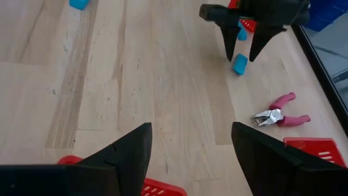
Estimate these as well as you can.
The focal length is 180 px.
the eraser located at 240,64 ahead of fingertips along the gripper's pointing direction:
252 millimeters.
